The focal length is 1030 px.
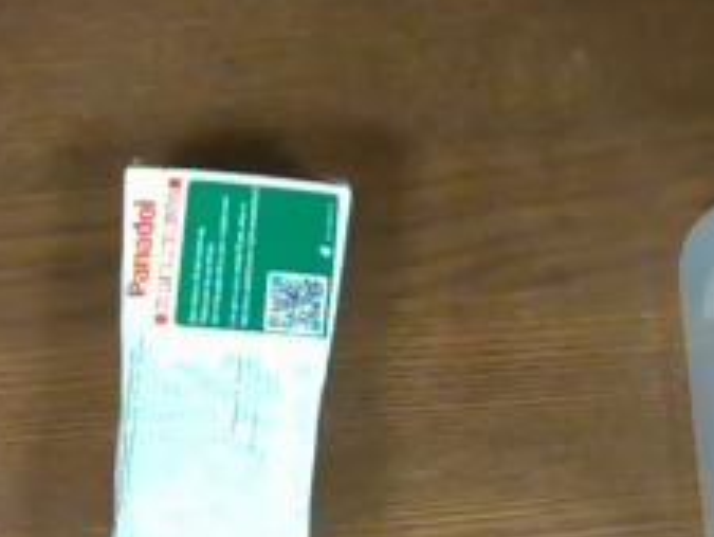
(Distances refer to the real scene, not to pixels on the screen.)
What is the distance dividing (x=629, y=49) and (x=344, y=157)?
0.08 m

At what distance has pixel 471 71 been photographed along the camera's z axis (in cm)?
27.2

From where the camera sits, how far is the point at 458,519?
25.5 cm

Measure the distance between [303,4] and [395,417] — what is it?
10.9 cm

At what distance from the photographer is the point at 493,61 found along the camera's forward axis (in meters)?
0.27

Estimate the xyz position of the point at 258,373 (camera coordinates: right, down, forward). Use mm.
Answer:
(-21, 23, 225)

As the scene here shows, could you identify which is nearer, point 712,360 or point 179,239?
point 179,239

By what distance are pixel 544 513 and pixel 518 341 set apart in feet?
0.14

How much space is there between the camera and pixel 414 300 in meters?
0.26

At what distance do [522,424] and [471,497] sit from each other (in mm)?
22

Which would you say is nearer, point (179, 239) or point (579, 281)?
point (179, 239)

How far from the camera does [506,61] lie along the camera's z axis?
0.893 ft

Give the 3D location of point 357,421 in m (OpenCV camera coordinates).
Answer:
(0.000, 0.038, 0.257)

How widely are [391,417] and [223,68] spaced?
99 millimetres

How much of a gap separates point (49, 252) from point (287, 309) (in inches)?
2.74

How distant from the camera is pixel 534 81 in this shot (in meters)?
0.27

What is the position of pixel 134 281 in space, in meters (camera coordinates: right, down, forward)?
(-0.049, 0.003, 0.229)

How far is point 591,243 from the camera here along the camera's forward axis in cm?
26.6

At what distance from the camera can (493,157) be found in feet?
0.88

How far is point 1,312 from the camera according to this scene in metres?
0.26
